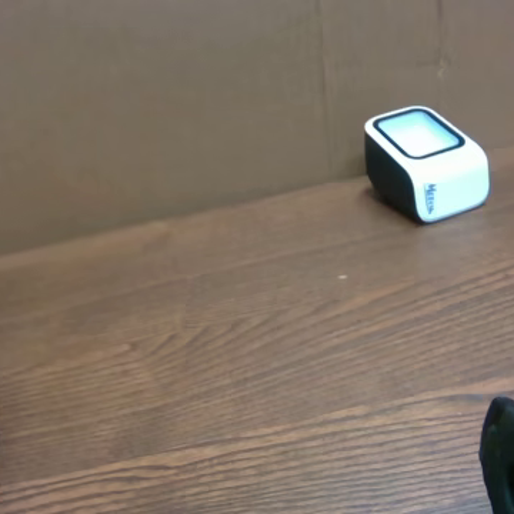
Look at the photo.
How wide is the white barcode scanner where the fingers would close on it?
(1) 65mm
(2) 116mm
2
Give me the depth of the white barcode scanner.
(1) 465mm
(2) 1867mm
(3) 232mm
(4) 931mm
1
